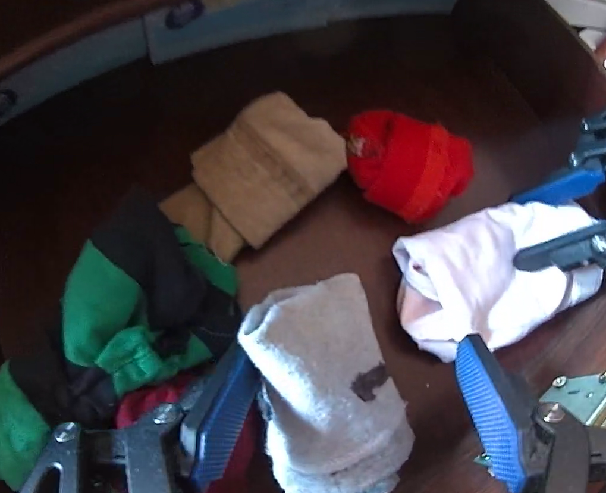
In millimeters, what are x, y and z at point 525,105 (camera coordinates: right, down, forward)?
(168, -111, 228)

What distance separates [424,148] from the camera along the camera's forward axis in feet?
0.504

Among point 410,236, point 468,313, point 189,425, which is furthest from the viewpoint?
point 410,236

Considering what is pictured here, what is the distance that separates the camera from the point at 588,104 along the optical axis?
0.180m

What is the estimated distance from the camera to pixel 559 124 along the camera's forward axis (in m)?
0.210

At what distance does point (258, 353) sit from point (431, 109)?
18.7 centimetres

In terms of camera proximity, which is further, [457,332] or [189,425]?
[457,332]

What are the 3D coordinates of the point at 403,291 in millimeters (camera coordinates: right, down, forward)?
(43, 20, 153)

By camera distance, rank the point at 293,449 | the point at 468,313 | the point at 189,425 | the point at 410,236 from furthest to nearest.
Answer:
the point at 410,236
the point at 468,313
the point at 293,449
the point at 189,425

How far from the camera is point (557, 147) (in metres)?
0.217

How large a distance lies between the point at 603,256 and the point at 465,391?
78mm

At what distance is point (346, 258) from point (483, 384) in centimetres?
9.3

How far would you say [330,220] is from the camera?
175 mm

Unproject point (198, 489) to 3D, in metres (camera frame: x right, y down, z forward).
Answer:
(-0.025, 0.052, 0.064)

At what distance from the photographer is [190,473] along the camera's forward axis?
64 millimetres

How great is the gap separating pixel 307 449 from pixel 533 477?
0.231 ft

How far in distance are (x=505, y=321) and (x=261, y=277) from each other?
4.39 inches

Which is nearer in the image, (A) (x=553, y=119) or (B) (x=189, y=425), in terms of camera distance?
(B) (x=189, y=425)

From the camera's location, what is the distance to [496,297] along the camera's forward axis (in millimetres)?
144

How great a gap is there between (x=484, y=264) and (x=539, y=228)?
38mm

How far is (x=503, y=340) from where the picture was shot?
0.466 feet

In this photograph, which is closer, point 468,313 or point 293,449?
point 293,449

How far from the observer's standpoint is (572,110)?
0.194 m
